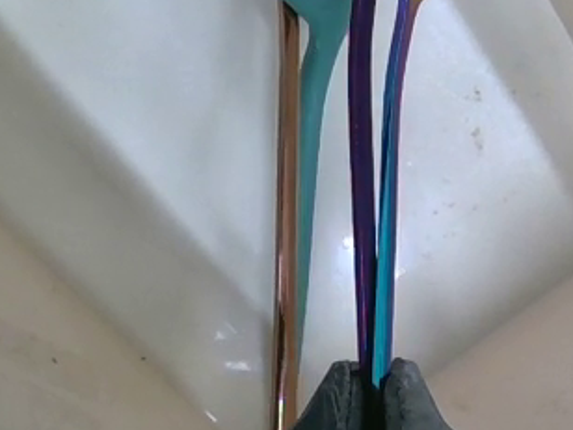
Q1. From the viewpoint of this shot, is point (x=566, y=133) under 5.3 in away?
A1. nope

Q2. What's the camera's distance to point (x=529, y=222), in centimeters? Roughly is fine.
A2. 20 cm

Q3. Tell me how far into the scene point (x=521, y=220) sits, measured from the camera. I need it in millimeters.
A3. 195 mm

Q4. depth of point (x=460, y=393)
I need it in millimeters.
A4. 195 mm

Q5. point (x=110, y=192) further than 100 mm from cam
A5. yep

